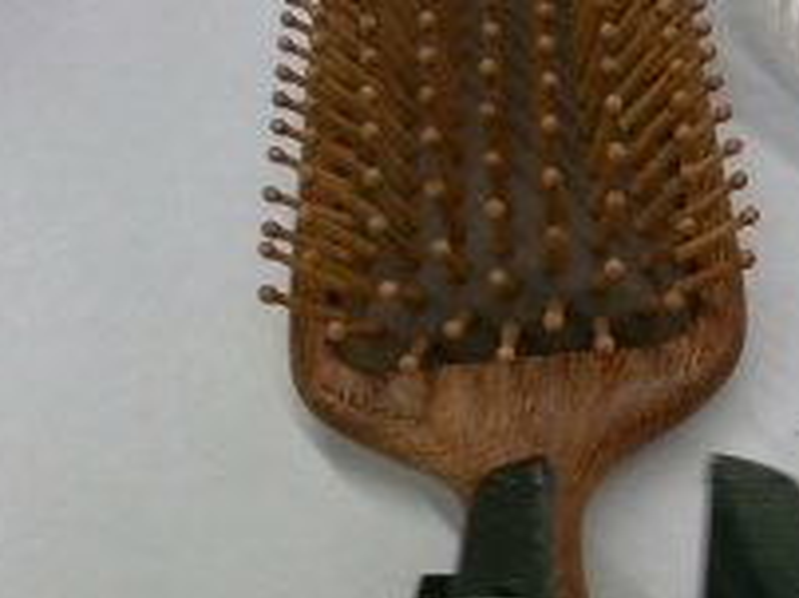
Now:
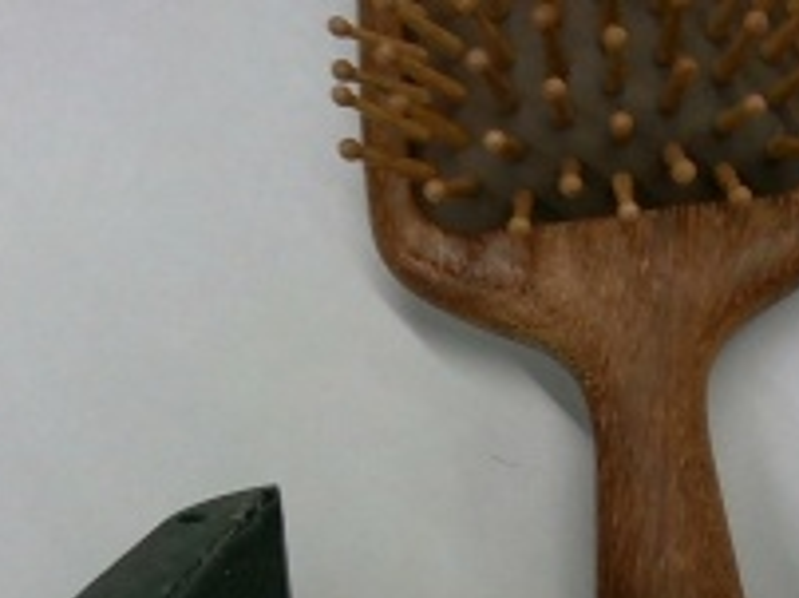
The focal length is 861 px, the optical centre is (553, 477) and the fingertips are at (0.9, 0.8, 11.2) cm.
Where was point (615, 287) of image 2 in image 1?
[499, 421]
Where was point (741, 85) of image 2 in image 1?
[615, 252]
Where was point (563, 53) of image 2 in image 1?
[460, 221]
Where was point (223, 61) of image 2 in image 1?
[182, 221]
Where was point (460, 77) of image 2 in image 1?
[372, 238]
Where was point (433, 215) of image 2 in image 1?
[344, 354]
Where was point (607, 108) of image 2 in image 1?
[492, 268]
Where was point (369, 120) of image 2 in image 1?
[297, 274]
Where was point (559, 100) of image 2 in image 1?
[448, 259]
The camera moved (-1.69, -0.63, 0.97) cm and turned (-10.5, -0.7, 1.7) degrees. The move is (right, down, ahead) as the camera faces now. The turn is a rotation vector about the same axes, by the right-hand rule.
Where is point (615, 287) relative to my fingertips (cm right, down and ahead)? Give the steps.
Same point in image 1: (499, 421)
Lens distortion: small
With the camera's turn undone = (499, 421) rotated by (10.5, 0.7, -1.7) degrees = (504, 260)
Disparity in x = 504 - 615 = -111 px
Pixels from centre = 504 - 553 = -49 px
Depth = (focal length * move right - pixels from centre * move ahead) / disparity = (861 * (-1.69) - (-49) * 0.97) / (-111) = (-1455.09 - (-47.53)) / (-111) = -1407.56 / (-111) = 12.7 cm
Right of the camera = (x - centre x) * depth / focal length = (615 - 553) * 12.7 / 861 = 0.9 cm
Down from the camera = (y - centre y) * depth / focal length = (287 - 477) * 12.7 / 861 = -2.8 cm
From the fingertips = (right, down, depth) - fingertips = (0.9, -2.8, 12.7) - (0.9, 0.8, 11.2) = (0.0, -3.6, 1.5) cm
Between the fingers? no
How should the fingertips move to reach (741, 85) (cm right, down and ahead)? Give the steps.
Same point in image 1: (615, 252)
Lens distortion: small
With the camera's turn undone = (615, 252) rotated by (10.5, 0.7, -1.7) degrees = (621, 70)
Disparity in x = 621 - 741 = -120 px
Pixels from centre = 621 - 553 = 68 px
Depth = (focal length * move right - pixels from centre * move ahead) / disparity = (861 * (-1.69) - 68 * 0.97) / (-120) = (-1455.09 - 65.96) / (-120) = -1521.05 / (-120) = 12.7 cm
Right of the camera = (x - centre x) * depth / focal length = (741 - 553) * 12.7 / 861 = 2.8 cm
Down from the camera = (y - centre y) * depth / focal length = (85 - 477) * 12.7 / 861 = -5.8 cm
From the fingertips = (right, down, depth) - fingertips = (2.8, -5.8, 12.7) - (0.9, 0.8, 11.2) = (1.9, -6.6, 1.5) cm
Between the fingers? no
